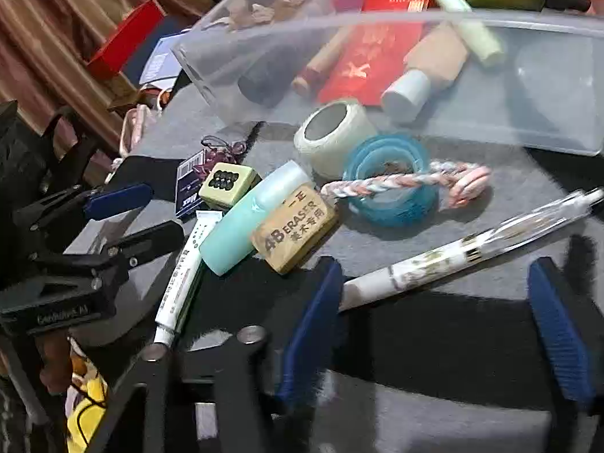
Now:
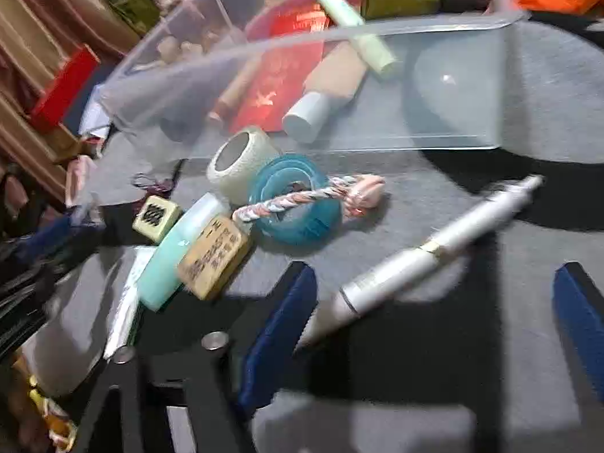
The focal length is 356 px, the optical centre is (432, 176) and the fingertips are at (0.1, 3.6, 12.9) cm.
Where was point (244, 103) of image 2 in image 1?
[335, 72]
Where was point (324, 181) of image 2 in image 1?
[426, 165]
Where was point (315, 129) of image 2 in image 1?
[416, 109]
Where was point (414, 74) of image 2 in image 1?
[517, 68]
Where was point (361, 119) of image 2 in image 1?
[462, 106]
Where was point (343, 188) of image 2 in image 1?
[449, 175]
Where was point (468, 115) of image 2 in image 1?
[572, 118]
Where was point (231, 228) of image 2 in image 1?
[317, 201]
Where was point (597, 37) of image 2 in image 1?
out of view
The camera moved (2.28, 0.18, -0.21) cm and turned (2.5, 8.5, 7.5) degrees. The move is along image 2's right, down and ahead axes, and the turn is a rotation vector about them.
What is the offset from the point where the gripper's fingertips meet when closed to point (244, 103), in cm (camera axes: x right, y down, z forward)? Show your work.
In image 1: (335, 72)
Lens distortion: too large to triangulate
Estimated depth ≈ 15.5 cm
Right of the camera ≈ -9.2 cm
Down from the camera ≈ -3.6 cm
Offset = (right, down, depth) - fingertips = (-9.2, -3.6, 15.5) - (0.1, 3.6, 12.9) = (-9.3, -7.2, 2.6) cm
Between the fingers? no
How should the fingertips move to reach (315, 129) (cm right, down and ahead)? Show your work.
In image 1: (416, 109)
Lens distortion: too large to triangulate
Estimated depth ≈ 16.9 cm
Right of the camera ≈ -5.8 cm
Down from the camera ≈ -2.3 cm
Offset = (right, down, depth) - fingertips = (-5.8, -2.3, 16.9) - (0.1, 3.6, 12.9) = (-5.9, -5.9, 4.0) cm
Between the fingers? no
